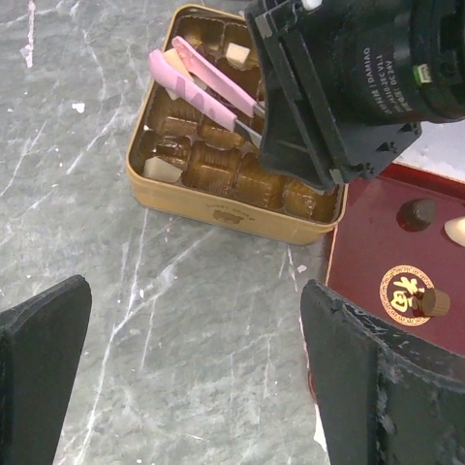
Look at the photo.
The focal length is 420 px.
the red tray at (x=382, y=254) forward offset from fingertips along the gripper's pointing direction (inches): 6
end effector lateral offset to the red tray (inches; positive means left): -7
